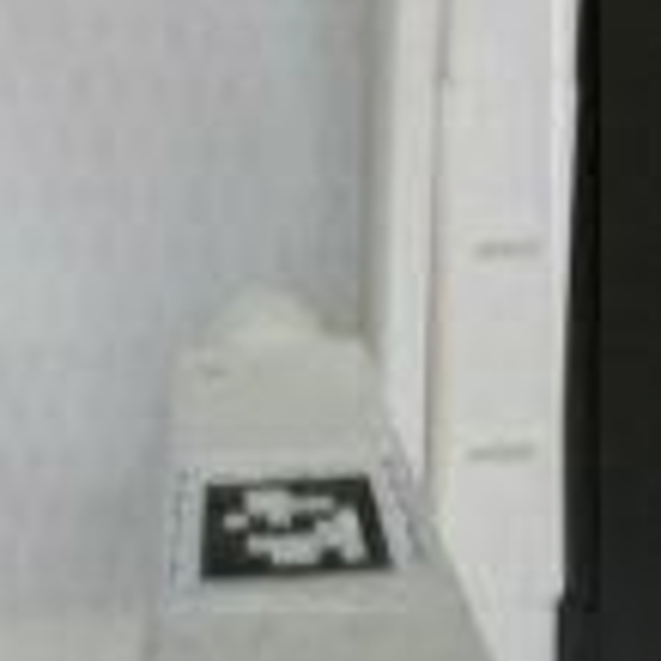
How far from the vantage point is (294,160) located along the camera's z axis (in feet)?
0.596

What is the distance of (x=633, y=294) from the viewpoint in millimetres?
195

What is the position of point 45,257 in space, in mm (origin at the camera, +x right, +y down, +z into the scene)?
(-53, -8, 177)

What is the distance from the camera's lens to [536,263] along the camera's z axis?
0.532 feet

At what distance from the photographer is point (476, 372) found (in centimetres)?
16.3

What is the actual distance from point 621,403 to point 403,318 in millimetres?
59

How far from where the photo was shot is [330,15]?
18.0 centimetres

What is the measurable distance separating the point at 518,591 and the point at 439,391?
2.5cm

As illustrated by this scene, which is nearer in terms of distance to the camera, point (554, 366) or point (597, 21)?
point (554, 366)

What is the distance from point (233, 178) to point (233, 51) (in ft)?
0.043

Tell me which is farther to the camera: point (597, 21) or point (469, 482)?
point (597, 21)

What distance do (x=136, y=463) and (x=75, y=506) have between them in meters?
0.013

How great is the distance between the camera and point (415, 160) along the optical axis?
0.159 m

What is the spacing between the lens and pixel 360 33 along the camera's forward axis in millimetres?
181

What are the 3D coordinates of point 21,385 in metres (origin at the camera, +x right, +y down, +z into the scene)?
(-0.059, 0.006, 0.179)

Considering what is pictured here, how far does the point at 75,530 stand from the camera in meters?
0.183

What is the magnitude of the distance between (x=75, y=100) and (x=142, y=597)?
5.5 centimetres

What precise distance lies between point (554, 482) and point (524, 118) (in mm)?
35

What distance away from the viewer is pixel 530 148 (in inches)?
6.31

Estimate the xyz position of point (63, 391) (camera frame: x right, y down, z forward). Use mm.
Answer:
(-51, 6, 180)
